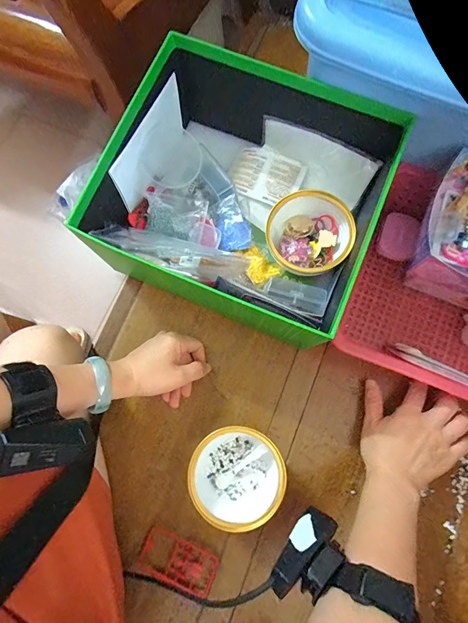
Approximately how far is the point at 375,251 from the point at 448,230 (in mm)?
102

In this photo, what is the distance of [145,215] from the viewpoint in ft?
1.424

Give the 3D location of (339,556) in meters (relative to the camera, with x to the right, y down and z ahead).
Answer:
(0.085, 0.197, 0.276)

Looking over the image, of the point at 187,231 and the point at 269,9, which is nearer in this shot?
the point at 187,231

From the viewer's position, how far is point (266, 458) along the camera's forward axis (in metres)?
0.398

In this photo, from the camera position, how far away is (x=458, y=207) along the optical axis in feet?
1.215

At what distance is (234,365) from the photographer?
0.434 m

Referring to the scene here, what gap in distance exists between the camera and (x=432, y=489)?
0.399 metres

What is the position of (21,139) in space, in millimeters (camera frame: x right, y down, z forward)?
(-654, -530, 1053)

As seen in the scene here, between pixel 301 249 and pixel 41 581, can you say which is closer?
pixel 41 581

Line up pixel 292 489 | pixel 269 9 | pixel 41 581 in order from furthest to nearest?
pixel 269 9
pixel 292 489
pixel 41 581

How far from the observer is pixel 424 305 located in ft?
1.471

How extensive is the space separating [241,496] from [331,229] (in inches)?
13.19

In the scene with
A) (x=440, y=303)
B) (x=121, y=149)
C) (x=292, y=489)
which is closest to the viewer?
(x=121, y=149)

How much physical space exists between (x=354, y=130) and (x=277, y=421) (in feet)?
1.189

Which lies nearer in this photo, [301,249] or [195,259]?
[195,259]

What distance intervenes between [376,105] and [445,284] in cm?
19.3

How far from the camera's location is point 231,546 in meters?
0.392

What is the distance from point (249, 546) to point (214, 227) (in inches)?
14.68

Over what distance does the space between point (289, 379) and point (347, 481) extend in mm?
135

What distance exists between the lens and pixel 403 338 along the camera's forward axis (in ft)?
1.432

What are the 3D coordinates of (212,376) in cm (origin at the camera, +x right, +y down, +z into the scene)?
(-2.7, 8.2, 43.3)

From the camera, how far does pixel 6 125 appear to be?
1.010 metres
